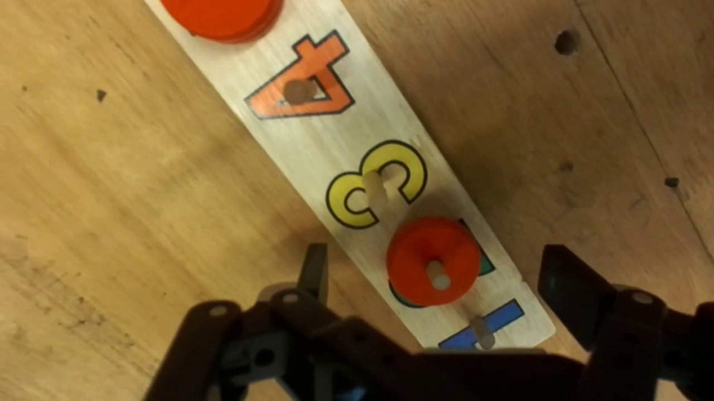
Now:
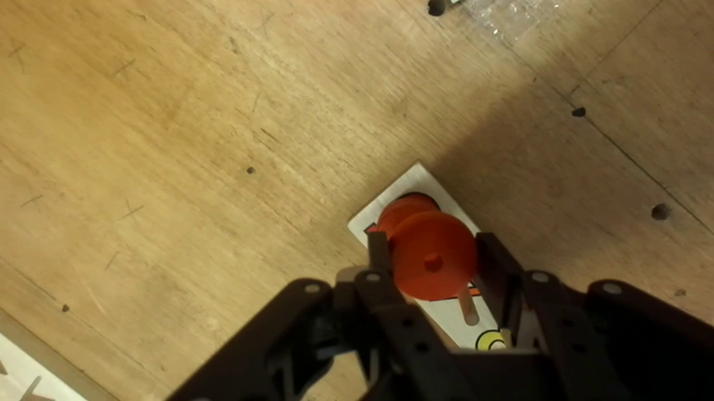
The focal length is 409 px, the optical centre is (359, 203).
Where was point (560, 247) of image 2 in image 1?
[430, 72]
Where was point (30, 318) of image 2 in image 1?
out of view
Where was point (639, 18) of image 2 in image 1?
out of view
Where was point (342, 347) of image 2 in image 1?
on the gripper
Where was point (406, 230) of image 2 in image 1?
moved
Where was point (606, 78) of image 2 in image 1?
out of view
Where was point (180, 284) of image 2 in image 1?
out of view
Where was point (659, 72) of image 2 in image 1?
out of view
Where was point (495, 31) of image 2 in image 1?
out of view
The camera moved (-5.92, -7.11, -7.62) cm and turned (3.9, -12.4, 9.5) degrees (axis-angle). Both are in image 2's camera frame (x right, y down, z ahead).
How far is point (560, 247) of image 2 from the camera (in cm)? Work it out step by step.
Match in image 1: (430, 72)
Lens distortion: small
With the camera's turn undone = (430, 72) rotated by (-3.9, 12.4, -9.5) degrees = (501, 78)
Shift in y = 78 - 247 = -169 px
Pixels from centre = 78 - 203 = -125 px
Depth = (focal length · move down - pixels from centre · move ahead) / shift = (409 · (-7.11) - (-125) · (-7.62)) / (-169) = (-2907.99 - 952.5) / (-169) = -3860.49 / (-169) = 22.8 cm
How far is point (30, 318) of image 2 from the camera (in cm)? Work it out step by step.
Match in image 1: out of view, so can't triangulate
Estimated depth ≈ 28.7 cm
